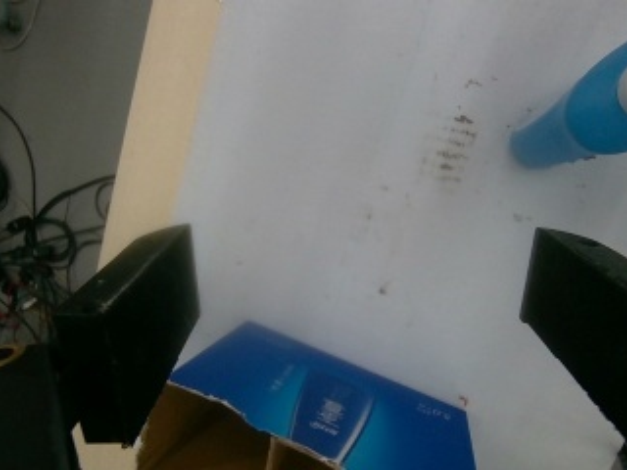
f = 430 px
Give me the range from the camera to the bottle at (x=618, y=93). (Unit: cm)
=> 20.9
Say how far the point at (x=539, y=423) is from the bottle at (x=618, y=93). (Unit: cm)
=> 32.8
Would the point at (x=343, y=427) be farther from the viewpoint than the point at (x=539, y=423)? Answer yes or no.
=> no
Next, the distance between the point at (x=377, y=108) and the point at (x=253, y=237). (Unit: cm)
=> 18.2
How much distance lies between the point at (x=343, y=427) and the point at (x=557, y=382), point to point (cm)?
=> 21.8
How far does the camera sit from the point at (x=377, y=108) (cm)?
=> 40.7
What's the 3D distance the point at (x=214, y=275) to the point at (x=375, y=222) (cm)?
=> 18.6
